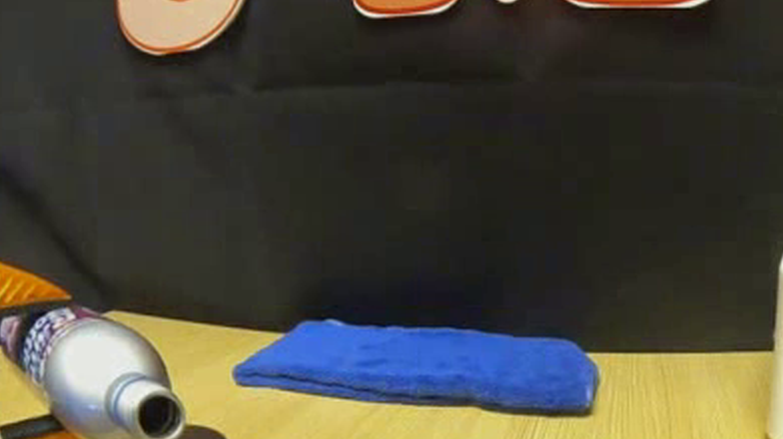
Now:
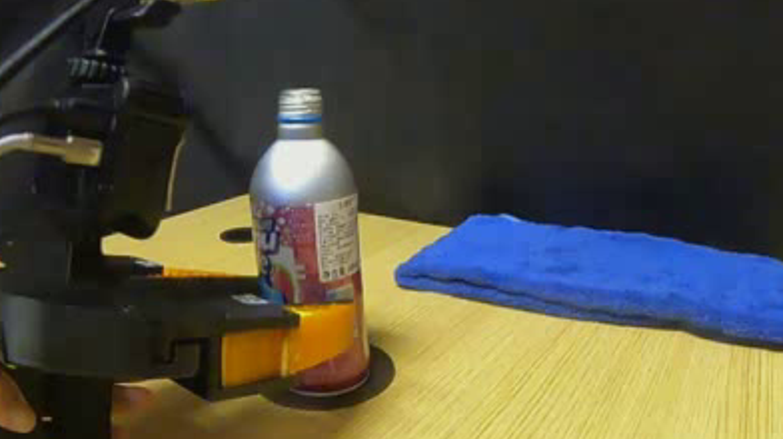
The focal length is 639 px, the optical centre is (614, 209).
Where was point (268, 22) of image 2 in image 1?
[116, 151]
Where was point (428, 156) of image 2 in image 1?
[258, 270]
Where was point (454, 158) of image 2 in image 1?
[280, 271]
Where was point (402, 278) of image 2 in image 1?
[239, 377]
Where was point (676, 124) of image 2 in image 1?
[457, 228]
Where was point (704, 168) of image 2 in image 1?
[487, 264]
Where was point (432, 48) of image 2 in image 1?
[252, 173]
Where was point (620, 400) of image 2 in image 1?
out of view
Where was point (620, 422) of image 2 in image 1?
out of view
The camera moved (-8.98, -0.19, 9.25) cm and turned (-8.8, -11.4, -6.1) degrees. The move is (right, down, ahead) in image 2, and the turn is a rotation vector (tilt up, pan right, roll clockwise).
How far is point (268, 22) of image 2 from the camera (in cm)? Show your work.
In image 1: (116, 151)
Lens distortion: too large to triangulate
Estimated depth ≈ 74.7 cm
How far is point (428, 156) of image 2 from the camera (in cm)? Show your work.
In image 1: (258, 270)
Lens distortion: too large to triangulate
Estimated depth ≈ 73.2 cm
